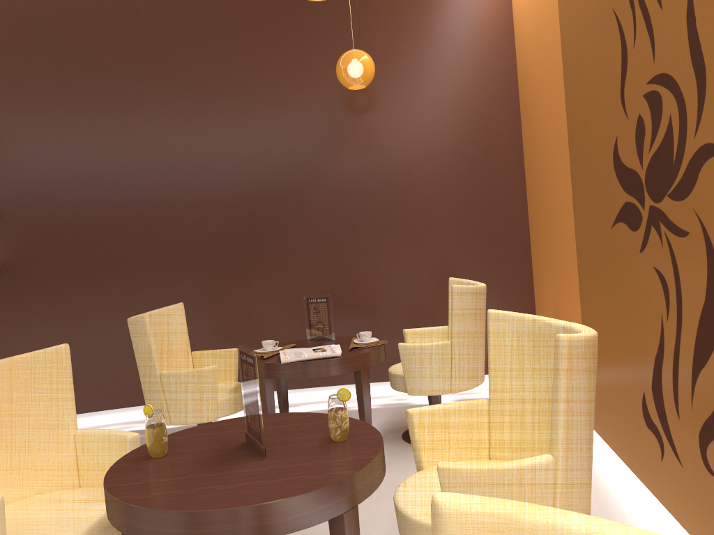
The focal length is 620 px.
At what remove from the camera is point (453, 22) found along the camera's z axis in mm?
5179

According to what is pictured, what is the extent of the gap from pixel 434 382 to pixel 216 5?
366cm

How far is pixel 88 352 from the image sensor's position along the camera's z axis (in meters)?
5.16

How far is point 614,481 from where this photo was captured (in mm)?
3129

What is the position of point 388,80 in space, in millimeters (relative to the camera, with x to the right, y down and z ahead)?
(263, -1587, 5243)

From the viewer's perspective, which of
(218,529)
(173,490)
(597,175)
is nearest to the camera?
(218,529)

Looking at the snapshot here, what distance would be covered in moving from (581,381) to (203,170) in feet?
13.8

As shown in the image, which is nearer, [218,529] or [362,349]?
[218,529]

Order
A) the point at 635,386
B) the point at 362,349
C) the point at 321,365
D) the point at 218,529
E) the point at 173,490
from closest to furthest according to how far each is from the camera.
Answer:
the point at 218,529 < the point at 173,490 < the point at 635,386 < the point at 321,365 < the point at 362,349

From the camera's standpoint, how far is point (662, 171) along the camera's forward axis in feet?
7.62

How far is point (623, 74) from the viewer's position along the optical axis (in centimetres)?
265

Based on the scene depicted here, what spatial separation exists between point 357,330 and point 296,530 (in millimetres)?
3750

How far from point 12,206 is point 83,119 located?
0.91m

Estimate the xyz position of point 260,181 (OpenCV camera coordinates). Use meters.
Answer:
(-0.83, -0.74, 5.30)

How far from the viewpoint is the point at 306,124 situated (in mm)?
5284

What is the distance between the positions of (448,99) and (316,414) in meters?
3.59

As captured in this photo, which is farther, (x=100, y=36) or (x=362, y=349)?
(x=100, y=36)

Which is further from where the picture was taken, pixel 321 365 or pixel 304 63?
pixel 304 63

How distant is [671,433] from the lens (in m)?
2.44

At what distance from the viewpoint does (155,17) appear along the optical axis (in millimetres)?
5193

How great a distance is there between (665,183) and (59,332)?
465 centimetres

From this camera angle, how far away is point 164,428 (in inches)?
79.1

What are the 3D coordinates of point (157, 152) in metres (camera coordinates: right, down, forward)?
(-1.69, -0.97, 5.22)
